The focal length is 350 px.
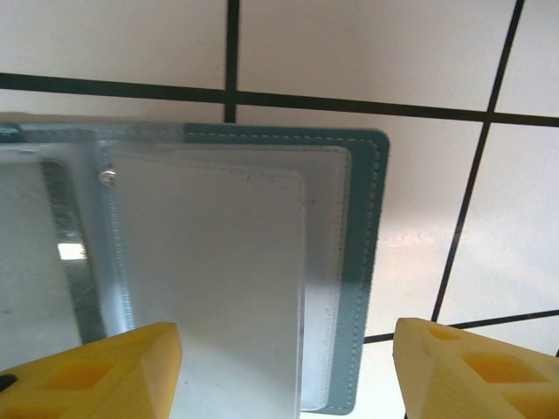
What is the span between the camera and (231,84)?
103 mm

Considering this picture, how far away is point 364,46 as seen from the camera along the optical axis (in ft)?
0.36

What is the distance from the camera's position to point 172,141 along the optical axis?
99mm

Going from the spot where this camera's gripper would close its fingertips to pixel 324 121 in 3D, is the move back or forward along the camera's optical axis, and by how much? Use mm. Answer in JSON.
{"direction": "forward", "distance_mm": 22}

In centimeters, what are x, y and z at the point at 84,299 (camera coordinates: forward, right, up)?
(10.4, -5.9, -2.6)

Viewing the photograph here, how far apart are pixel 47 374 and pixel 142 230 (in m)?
0.04

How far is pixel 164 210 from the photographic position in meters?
0.10

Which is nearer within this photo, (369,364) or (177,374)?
(177,374)

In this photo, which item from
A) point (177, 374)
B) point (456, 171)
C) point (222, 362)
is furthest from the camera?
point (456, 171)

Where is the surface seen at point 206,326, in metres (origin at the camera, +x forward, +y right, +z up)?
(0.109, -0.023, -0.036)

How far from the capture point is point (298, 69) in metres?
0.11

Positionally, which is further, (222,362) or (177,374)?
(222,362)

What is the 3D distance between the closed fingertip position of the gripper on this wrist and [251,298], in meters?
0.02

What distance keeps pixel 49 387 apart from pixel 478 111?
0.15m

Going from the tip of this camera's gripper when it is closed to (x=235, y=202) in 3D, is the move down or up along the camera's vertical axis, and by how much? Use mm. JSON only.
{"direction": "up", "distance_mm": 38}

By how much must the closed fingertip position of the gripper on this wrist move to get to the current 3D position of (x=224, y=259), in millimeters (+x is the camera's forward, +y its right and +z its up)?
(10, -18, 21)

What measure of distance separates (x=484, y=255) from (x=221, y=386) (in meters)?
0.13

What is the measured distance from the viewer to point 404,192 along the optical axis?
13.3cm

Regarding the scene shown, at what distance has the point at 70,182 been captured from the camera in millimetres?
93

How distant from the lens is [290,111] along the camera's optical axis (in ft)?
0.36

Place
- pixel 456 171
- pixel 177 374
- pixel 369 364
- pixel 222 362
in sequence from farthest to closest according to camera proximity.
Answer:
pixel 369 364
pixel 456 171
pixel 222 362
pixel 177 374

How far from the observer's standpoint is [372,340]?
0.16 meters

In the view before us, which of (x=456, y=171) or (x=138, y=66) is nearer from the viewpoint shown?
(x=138, y=66)

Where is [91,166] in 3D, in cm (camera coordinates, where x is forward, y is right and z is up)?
(9.4, -5.1, 1.3)

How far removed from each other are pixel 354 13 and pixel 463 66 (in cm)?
4.6

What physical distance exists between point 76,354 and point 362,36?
0.12 m

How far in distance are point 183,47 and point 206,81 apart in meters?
0.01
